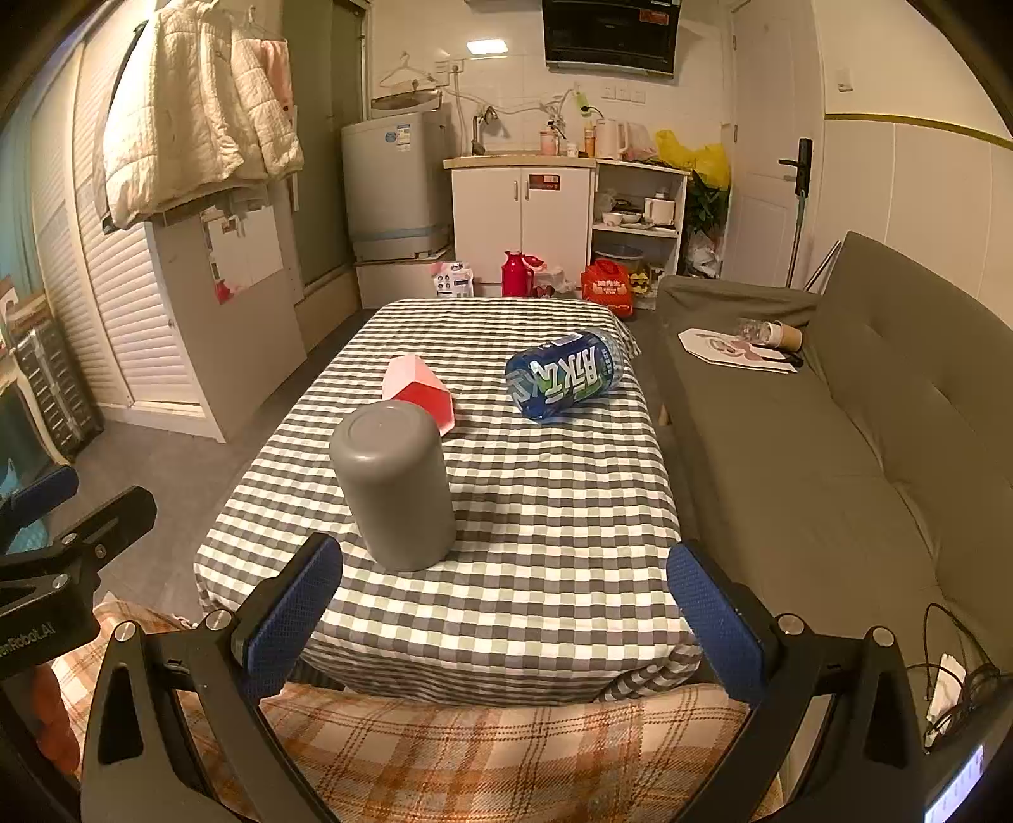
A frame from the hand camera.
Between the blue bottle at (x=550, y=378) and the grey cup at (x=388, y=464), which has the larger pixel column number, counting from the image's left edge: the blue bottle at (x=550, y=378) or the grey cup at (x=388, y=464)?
The blue bottle
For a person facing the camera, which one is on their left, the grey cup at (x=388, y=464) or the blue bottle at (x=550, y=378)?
The blue bottle
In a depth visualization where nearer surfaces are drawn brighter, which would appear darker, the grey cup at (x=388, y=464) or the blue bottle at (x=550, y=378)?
The blue bottle
